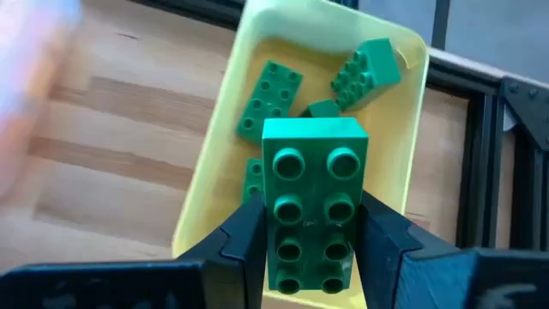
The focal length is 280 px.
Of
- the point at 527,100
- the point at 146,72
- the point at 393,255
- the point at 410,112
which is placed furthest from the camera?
the point at 527,100

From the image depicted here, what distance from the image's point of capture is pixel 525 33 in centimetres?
28.0

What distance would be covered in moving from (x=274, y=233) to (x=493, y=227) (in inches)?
9.30

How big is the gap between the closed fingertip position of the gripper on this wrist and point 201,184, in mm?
83

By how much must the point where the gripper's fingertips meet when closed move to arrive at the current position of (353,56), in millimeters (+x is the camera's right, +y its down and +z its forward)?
(42, -88, 88)

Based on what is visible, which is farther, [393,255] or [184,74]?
[184,74]

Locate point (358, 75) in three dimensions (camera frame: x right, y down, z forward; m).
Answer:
(0.056, -0.057, 0.198)

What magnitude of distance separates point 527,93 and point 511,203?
0.336ft

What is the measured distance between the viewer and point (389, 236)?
0.068m

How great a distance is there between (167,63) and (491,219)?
305 millimetres

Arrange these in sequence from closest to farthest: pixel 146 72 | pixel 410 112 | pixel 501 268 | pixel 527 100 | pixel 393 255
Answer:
pixel 501 268 → pixel 393 255 → pixel 410 112 → pixel 146 72 → pixel 527 100

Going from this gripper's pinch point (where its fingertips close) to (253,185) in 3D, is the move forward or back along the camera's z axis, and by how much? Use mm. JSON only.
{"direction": "forward", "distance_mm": 89}

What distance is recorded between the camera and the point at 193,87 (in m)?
0.230

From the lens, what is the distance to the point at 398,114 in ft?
0.676

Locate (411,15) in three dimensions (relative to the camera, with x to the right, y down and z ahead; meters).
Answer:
(0.125, -0.132, 0.263)

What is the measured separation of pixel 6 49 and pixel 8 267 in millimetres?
150

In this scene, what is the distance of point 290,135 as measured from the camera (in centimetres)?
8.3

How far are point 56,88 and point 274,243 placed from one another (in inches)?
8.69

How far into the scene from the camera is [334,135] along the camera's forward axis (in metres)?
0.082

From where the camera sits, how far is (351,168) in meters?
0.083

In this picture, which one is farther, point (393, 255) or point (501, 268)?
point (393, 255)

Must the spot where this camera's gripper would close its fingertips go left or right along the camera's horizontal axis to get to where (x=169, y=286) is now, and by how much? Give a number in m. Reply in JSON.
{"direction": "left", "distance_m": 0.025}

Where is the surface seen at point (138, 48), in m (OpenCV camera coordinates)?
(-0.116, -0.088, 0.227)

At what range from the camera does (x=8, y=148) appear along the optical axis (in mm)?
200

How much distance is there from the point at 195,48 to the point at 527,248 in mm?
333

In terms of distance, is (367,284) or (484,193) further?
(484,193)

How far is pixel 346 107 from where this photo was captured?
227mm
